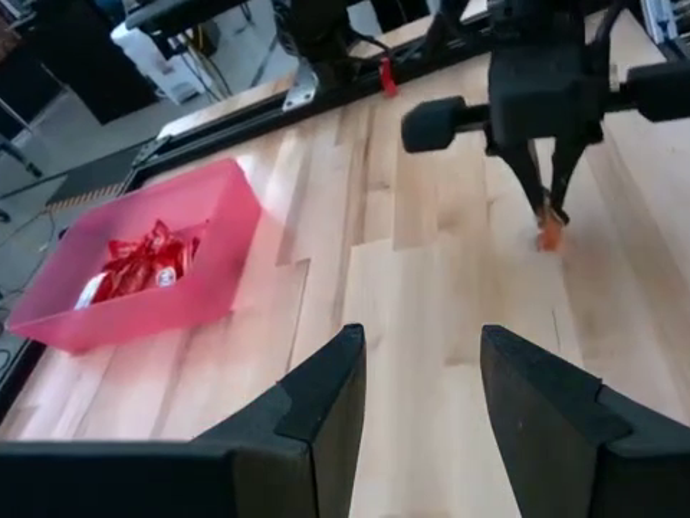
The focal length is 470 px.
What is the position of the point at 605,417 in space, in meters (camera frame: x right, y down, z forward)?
(0.036, 0.022, 0.061)

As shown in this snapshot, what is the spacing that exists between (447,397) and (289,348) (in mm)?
150

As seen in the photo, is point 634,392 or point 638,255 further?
point 638,255

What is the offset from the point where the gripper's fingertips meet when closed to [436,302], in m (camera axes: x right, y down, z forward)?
(0.053, 0.014, 0.252)

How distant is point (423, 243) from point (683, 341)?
0.684 feet

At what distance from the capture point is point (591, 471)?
0.189 ft

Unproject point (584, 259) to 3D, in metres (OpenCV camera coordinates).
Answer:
(0.173, 0.001, 0.323)

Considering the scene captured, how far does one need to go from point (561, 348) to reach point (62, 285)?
0.554 m

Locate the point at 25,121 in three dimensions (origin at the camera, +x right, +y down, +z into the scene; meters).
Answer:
(-2.841, -1.224, 4.368)

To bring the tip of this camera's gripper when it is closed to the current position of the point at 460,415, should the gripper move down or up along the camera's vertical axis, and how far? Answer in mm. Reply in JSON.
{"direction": "down", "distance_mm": 80}

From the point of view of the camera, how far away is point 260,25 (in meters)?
3.998

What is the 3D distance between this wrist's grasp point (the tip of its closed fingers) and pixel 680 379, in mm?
224

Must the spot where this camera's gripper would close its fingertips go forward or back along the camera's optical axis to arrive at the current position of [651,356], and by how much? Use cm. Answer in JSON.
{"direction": "forward", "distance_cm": 15.2}

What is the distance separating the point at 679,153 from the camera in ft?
1.124

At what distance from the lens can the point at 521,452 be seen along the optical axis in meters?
0.080

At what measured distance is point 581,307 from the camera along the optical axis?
0.986ft

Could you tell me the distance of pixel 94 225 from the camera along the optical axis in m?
0.629

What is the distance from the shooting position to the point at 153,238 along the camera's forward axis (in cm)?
59.7

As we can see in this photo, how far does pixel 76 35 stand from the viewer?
12.211 feet

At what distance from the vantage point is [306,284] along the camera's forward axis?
1.453 ft

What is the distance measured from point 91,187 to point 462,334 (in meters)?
3.666

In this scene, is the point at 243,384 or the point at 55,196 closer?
the point at 243,384

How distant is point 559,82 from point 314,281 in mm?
278

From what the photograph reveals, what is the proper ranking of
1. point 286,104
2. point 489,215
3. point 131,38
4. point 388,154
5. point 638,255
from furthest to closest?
1. point 131,38
2. point 286,104
3. point 388,154
4. point 489,215
5. point 638,255

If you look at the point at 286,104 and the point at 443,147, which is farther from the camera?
the point at 286,104

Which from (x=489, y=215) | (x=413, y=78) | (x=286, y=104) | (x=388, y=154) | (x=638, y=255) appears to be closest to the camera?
(x=638, y=255)

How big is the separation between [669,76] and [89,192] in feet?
12.180
